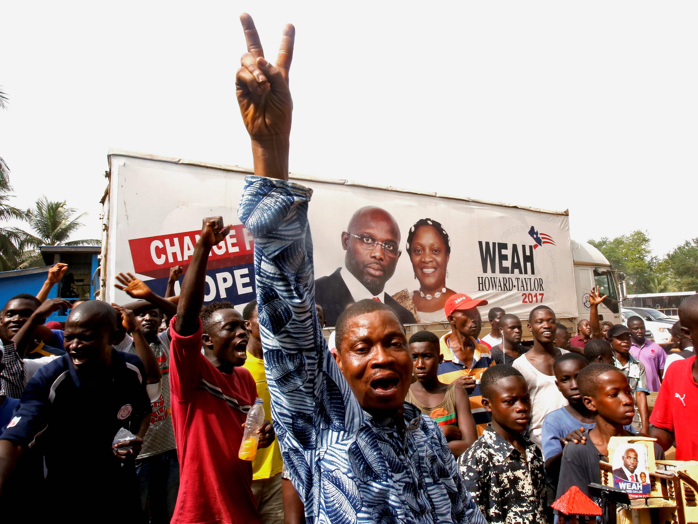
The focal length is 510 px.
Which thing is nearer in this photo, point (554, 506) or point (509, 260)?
point (554, 506)

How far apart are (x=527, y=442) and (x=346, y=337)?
1975 mm

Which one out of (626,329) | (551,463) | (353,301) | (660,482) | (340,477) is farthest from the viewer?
(353,301)

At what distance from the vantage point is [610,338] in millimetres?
6573

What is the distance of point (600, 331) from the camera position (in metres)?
7.71

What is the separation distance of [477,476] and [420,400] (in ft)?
2.46

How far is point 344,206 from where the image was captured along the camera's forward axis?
7.98m

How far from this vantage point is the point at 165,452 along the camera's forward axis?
3.69m

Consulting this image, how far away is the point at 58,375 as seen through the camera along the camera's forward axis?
2307mm

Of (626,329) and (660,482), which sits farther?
(626,329)

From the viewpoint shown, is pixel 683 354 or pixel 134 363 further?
pixel 683 354

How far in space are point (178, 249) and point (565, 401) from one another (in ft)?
15.6

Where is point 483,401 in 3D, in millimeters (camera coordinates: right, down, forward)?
(827, 859, 3114)

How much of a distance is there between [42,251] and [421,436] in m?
14.9

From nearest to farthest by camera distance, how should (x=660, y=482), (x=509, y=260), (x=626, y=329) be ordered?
(x=660, y=482) → (x=626, y=329) → (x=509, y=260)

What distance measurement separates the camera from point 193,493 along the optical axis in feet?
7.70

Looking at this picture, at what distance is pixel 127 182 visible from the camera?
6329 millimetres

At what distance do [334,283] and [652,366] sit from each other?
169 inches

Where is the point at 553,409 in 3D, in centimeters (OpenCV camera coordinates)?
(152, 110, 378)

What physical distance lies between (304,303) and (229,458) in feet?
5.63

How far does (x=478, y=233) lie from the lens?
9.55 metres

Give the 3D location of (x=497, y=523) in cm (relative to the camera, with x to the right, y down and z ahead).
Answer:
(72, 127, 247)

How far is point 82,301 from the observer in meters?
2.52
